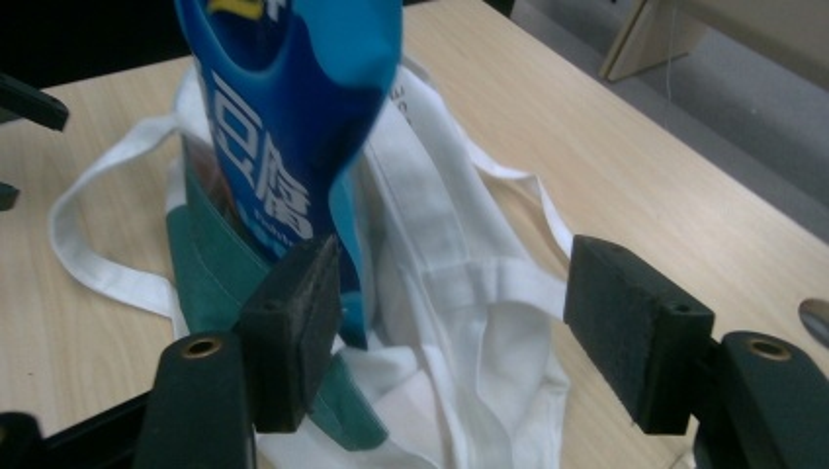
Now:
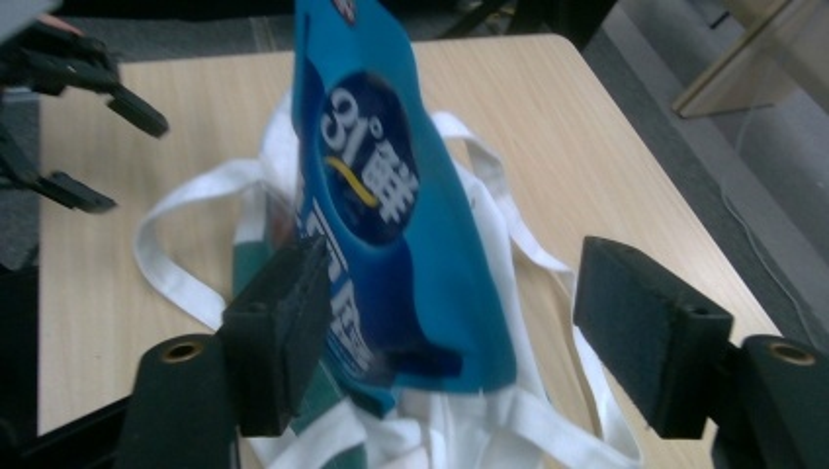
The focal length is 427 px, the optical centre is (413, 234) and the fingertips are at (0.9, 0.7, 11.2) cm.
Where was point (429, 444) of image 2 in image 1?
[426, 363]
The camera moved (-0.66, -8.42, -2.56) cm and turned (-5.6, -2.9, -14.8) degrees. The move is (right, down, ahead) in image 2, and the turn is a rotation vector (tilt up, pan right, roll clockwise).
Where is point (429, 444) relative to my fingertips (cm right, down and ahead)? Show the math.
In image 1: (426, 363)
Lens distortion: small
Corrected for the turn = (426, 363) rotated by (5.6, 2.9, 14.8) degrees = (420, 321)
Disparity in y = 321 - 444 = -123 px
Pixels from centre = 321 - 234 = 87 px
Depth = (focal length * move down - pixels from centre * move ahead) / disparity = (427 * (-8.42) - 87 * (-2.56)) / (-123) = (-3595.34 - (-222.72)) / (-123) = -3372.62 / (-123) = 27.4 cm
Right of the camera: about 1.0 cm
Down from the camera: about 13.7 cm
From the fingertips = (right, down, depth) - fingertips = (1.0, 13.7, 27.4) - (0.9, 0.7, 11.2) = (0.1, 13.0, 16.2) cm
Between the fingers? no
